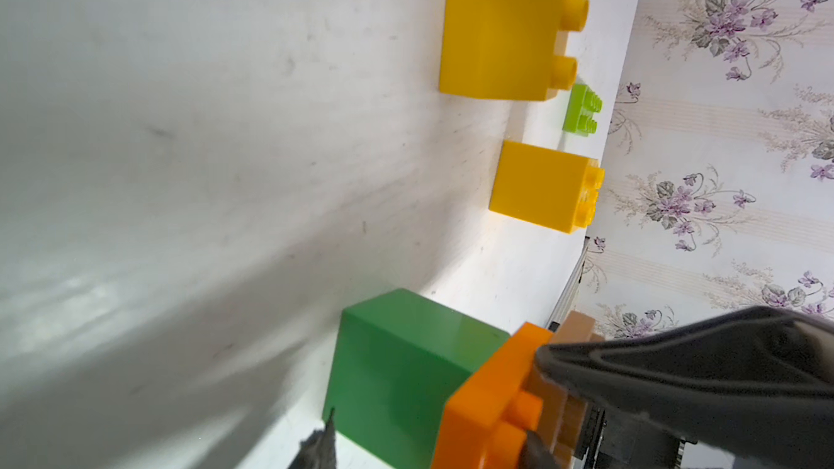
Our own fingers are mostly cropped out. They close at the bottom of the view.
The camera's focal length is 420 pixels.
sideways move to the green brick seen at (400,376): Left: 5 millimeters
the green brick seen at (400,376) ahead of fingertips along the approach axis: 15 millimeters
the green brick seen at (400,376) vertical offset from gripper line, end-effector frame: Up: 7 millimeters
